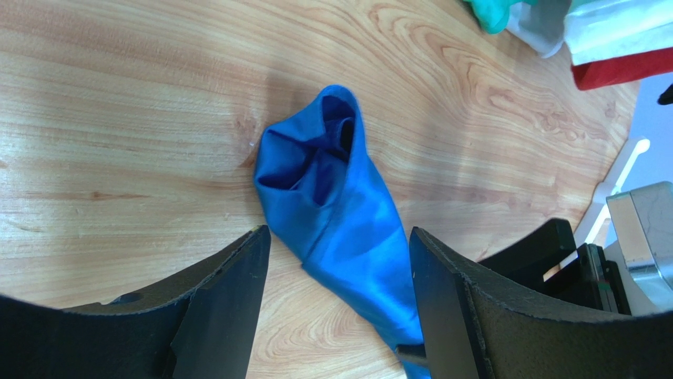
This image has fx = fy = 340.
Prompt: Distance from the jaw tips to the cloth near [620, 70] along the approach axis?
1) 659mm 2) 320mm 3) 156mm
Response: 3)

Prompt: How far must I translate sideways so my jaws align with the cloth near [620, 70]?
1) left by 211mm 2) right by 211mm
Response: 2)

